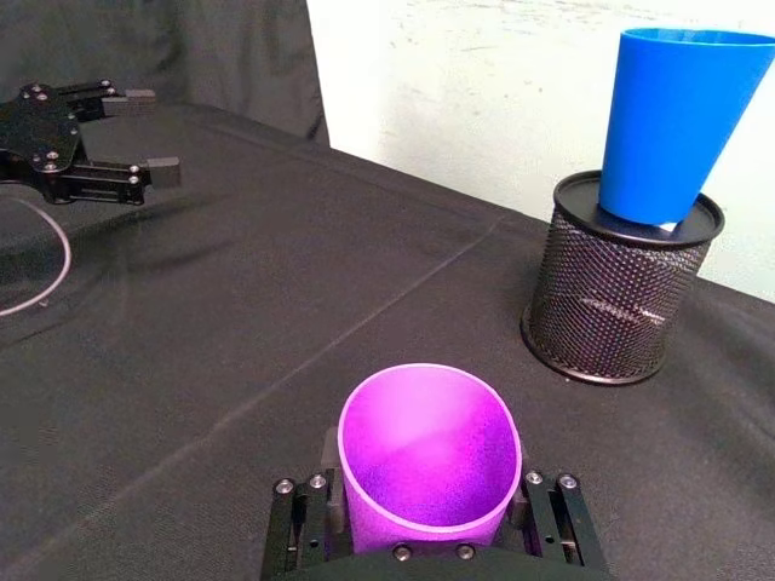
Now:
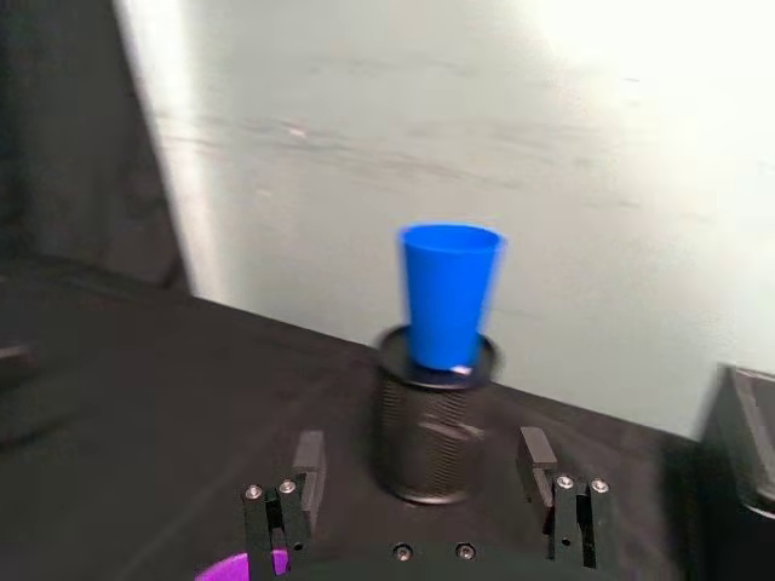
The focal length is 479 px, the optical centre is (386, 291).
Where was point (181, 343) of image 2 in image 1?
[322, 190]
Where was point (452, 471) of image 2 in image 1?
[628, 350]
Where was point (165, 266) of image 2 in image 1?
[307, 121]
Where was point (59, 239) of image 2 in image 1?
[210, 87]
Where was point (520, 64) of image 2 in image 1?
out of view
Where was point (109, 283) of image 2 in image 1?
[255, 131]
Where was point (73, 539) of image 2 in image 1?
[225, 351]
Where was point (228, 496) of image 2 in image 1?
[369, 339]
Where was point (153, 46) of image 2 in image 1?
out of view
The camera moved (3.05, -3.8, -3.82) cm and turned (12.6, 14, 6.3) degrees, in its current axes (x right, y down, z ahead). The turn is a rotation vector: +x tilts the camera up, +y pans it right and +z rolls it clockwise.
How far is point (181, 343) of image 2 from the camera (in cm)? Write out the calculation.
In image 1: (322, 190)
Lens distortion: small
Without the rotation = (322, 190) rotated by (-12.6, -14, -6.3) degrees = (193, 309)
Disparity in y = 309 - 343 = -34 px
Pixels from centre = 309 - 291 = 18 px
Depth = (focal length · move down - pixels from centre · move ahead) / disparity = (479 · (-3.8) - 18 · (-3.82)) / (-34) = (-1820.2 - (-68.76)) / (-34) = -1751.44 / (-34) = 51.5 cm
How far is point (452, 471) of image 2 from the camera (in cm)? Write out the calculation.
In image 1: (628, 350)
Lens distortion: small
Without the rotation = (628, 350) rotated by (-12.6, -14, -6.3) degrees = (512, 431)
Disparity in x = 512 - 452 = 60 px
Pixels from centre = 512 - 386 = 126 px
Depth = (focal length · move right - pixels from centre · move ahead) / disparity = (479 · 3.05 - 126 · (-3.82)) / 60 = (1460.95 - (-481.32)) / 60 = 1942.27 / 60 = 32.4 cm
